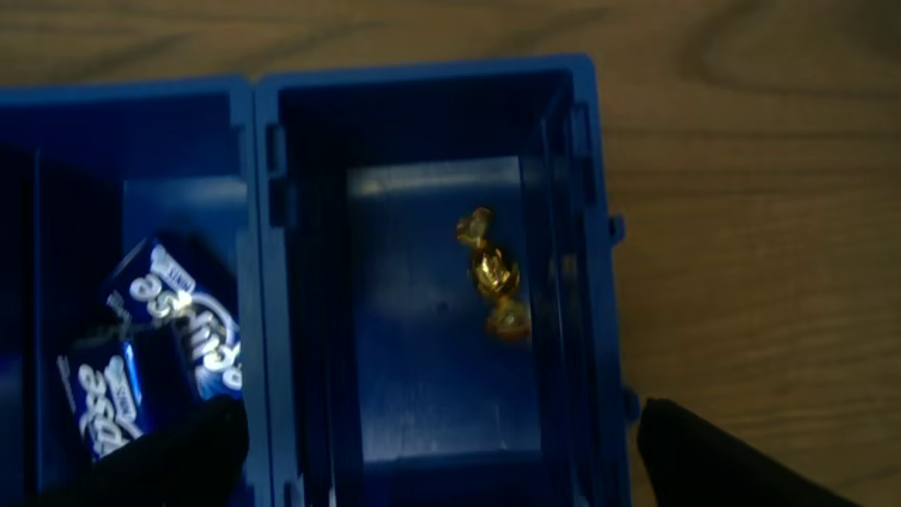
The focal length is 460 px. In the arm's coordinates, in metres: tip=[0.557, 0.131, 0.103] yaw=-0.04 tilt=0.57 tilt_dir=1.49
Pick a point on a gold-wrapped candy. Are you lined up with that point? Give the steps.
Gold-wrapped candy: pixel (493, 265)
Where the gripper would land: (443, 342)
Offset right in the image ≈ 0.021 m
Offset up in the image ≈ 0.035 m
Image right, in the arm's axes = (cos(yaw), sin(yaw)) = (cos(-0.04), sin(-0.04)) = (0.999, -0.040)
Image up, in the arm's axes = (-sin(yaw), cos(yaw)) = (0.040, 0.999)
Move = offset right × image right + offset up × image up = 0.021 × (0.999, -0.040) + 0.035 × (0.040, 0.999) = (0.022, 0.034) m
Target = tip + move = (0.557, 0.131) + (0.022, 0.034) = (0.579, 0.165) m
Distance to move = √(0.022² + 0.034²) = 0.040 m
Lined up (within 0.02 m)? 0.040 ≥ 0.02, so no
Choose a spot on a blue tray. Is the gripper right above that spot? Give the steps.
Blue tray: pixel (324, 169)
Where the gripper would land: (443, 342)
Offset right in the image ≈ -0.049 m
Offset up in the image ≈ 0.068 m
Image right, in the arm's axes = (cos(yaw), sin(yaw)) = (cos(-0.04), sin(-0.04)) = (0.999, -0.040)
Image up, in the arm's axes = (-sin(yaw), cos(yaw)) = (0.040, 0.999)
Move = offset right × image right + offset up × image up = -0.049 × (0.999, -0.040) + 0.068 × (0.040, 0.999) = (-0.046, 0.070) m
Target = tip + move = (0.557, 0.131) + (-0.046, 0.070) = (0.511, 0.201) m
Distance to move = √((-0.046)² + 0.070²) = 0.084 m
Lined up (within 0.02 m)? 0.084 ≥ 0.02, so no
